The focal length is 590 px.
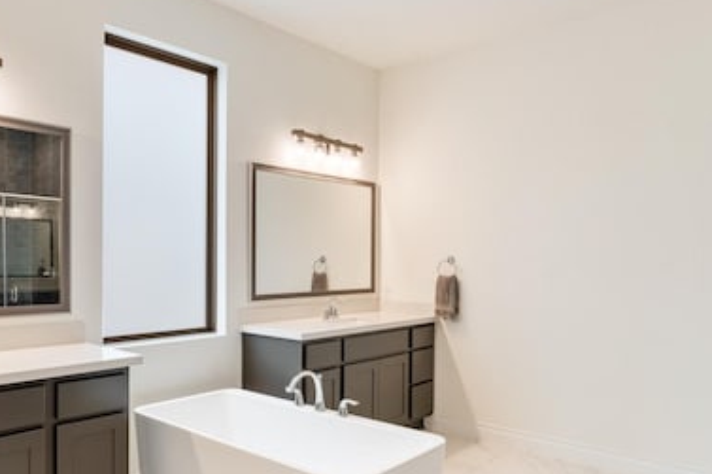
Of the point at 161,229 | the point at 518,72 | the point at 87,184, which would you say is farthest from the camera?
the point at 518,72

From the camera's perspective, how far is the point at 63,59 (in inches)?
112

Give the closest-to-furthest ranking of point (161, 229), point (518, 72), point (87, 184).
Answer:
point (87, 184) < point (161, 229) < point (518, 72)

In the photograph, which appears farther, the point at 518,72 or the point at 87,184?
the point at 518,72

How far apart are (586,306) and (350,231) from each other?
1729mm

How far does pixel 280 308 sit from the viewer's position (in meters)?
4.06

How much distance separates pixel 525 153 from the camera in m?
4.31

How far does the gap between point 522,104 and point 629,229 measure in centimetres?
111

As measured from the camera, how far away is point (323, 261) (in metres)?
4.44

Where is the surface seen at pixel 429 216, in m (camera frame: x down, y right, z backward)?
(-0.16, 0.55, -4.74)

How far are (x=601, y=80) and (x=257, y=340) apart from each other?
274 centimetres

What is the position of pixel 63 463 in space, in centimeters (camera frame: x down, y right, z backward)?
(93, -120, -227)

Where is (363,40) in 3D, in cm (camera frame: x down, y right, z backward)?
(-141, 4, -438)

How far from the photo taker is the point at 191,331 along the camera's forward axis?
11.7ft

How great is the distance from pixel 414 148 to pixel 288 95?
1186 mm

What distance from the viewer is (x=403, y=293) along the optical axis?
4.84 metres

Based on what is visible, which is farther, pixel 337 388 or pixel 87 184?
pixel 337 388

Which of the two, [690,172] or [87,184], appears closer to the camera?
[87,184]

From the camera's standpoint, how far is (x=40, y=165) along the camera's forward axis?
8.96 ft

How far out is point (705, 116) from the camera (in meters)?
3.70

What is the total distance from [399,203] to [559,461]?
2.18 meters

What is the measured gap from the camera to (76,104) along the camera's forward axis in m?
2.89

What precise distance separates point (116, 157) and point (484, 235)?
2619 mm
